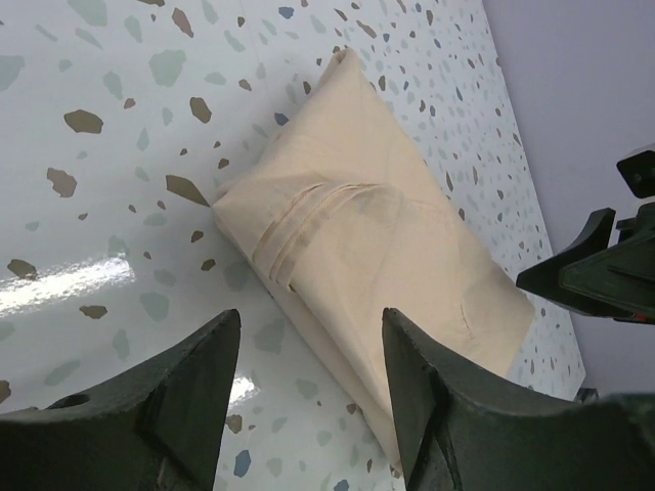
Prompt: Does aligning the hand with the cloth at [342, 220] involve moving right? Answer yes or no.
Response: Yes

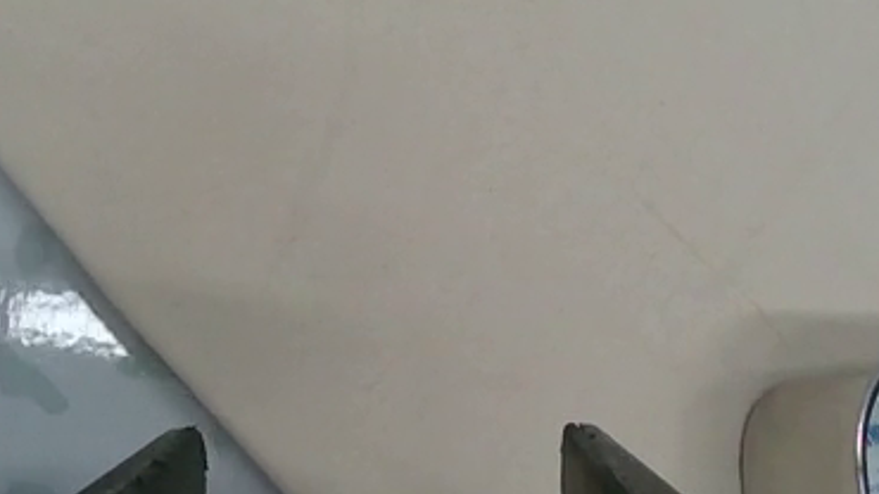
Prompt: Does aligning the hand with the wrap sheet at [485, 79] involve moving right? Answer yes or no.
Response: Yes

